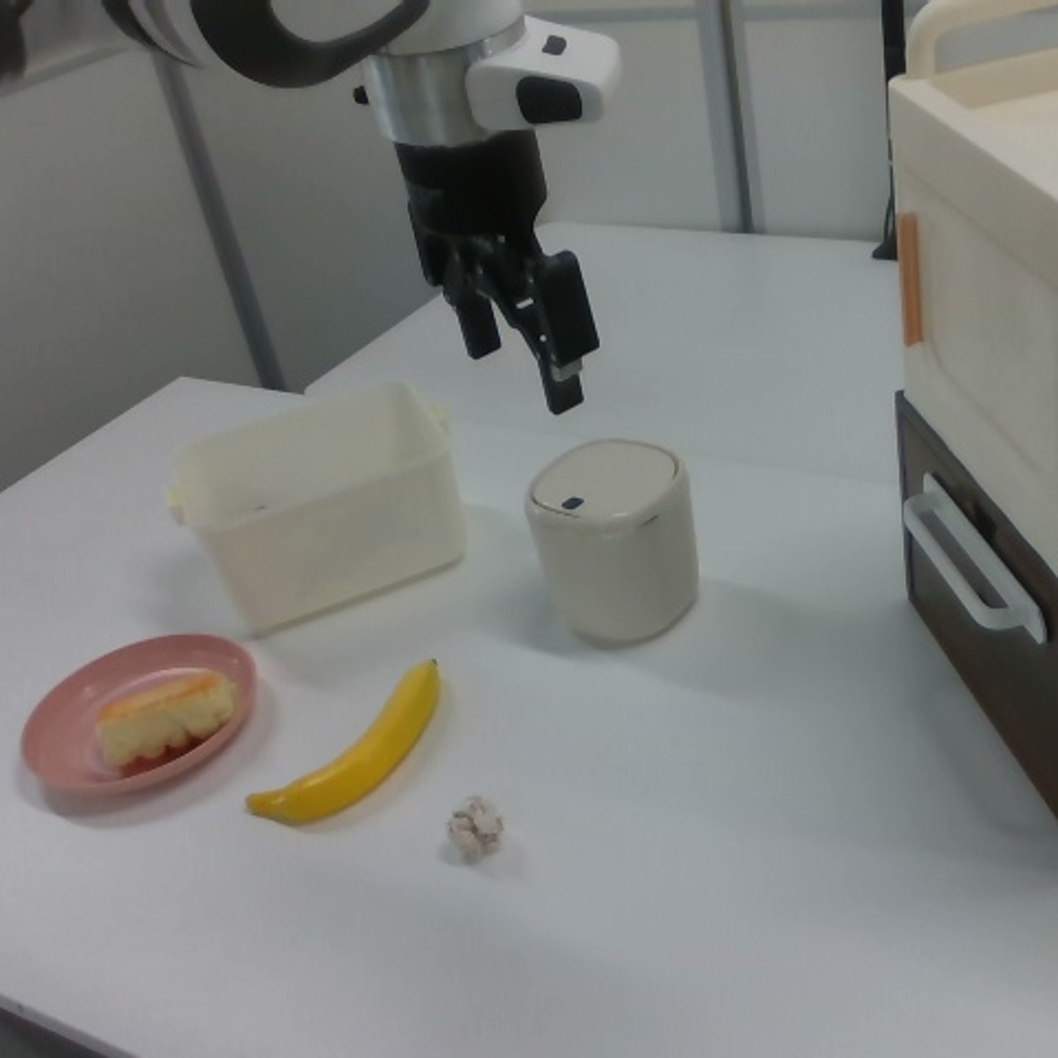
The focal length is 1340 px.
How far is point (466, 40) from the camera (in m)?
0.655
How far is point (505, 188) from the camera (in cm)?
70.9
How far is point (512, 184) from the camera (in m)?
0.710
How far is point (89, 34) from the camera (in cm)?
63.7
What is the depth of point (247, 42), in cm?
57.4
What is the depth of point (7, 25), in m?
0.602
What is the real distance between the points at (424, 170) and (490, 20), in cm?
8.7
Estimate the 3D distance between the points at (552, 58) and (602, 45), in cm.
3.7
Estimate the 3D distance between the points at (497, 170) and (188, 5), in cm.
17.7
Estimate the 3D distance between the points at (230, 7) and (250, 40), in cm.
1.5
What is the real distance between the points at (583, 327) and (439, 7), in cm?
18.1
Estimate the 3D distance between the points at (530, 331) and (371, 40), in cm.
18.9
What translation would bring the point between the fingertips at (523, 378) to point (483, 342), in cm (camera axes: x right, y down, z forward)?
-2.8, -2.5, 2.3
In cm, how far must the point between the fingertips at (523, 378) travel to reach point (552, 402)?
5.2
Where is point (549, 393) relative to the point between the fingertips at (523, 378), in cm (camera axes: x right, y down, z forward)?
2.2, 1.4, -4.6
